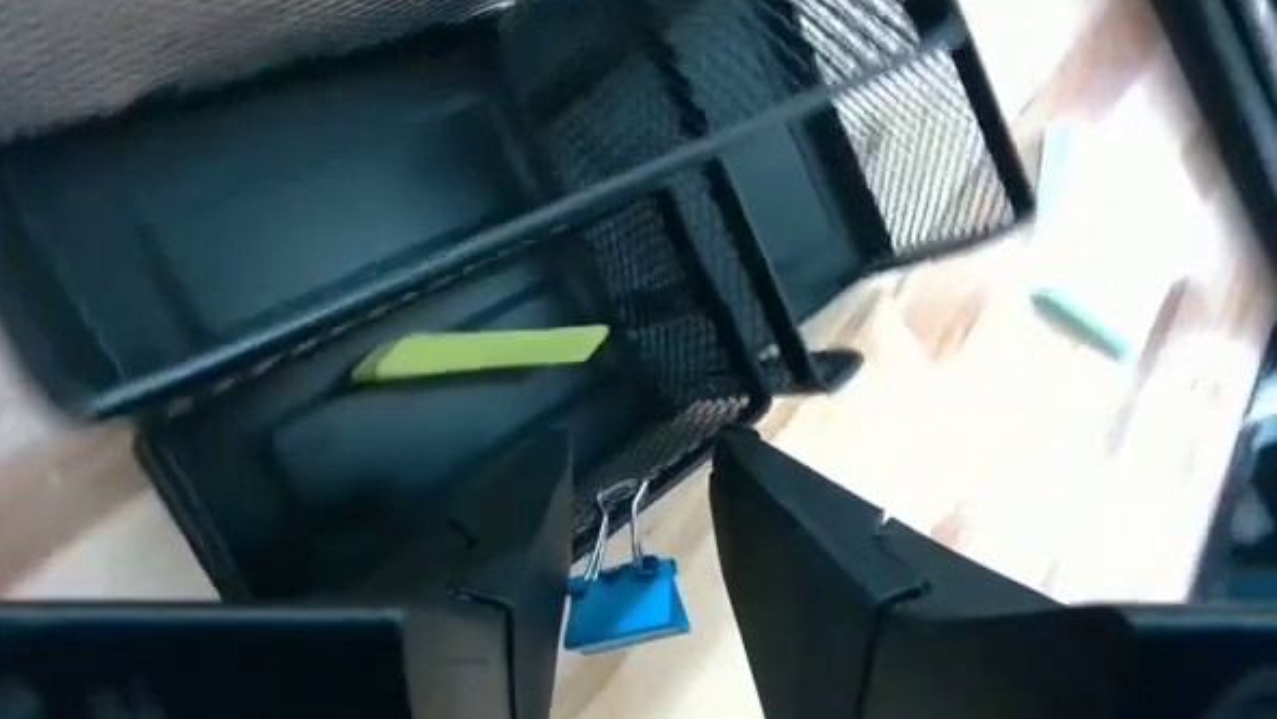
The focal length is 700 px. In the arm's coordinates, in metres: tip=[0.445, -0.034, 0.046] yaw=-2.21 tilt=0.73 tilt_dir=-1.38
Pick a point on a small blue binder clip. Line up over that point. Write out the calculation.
Small blue binder clip: pixel (643, 618)
Where the gripper would land: (503, 463)
Offset right in the picture: about -0.010 m, after correcting for the viewing angle (in raw pixels, the point is right of the landing spot)
Offset up in the picture: about -0.020 m
Picture right, in the arm's axes = (cos(yaw), sin(yaw)) = (cos(-2.21), sin(-2.21)) = (-0.597, -0.803)
Picture up, in the arm's axes = (-sin(yaw), cos(yaw)) = (0.803, -0.597)
Move = offset right * picture right + offset up * picture up = -0.010 * (-0.597, -0.803) + (-0.020) * (0.803, -0.597) = (-0.010, 0.020) m
Target = tip + move = (0.445, -0.034) + (-0.010, 0.020) = (0.435, -0.014) m
Distance to move = sqrt((-0.010)^2 + 0.020^2) = 0.022 m
Lined up before the move (within 0.02 m)? 0.022 >= 0.02, so no
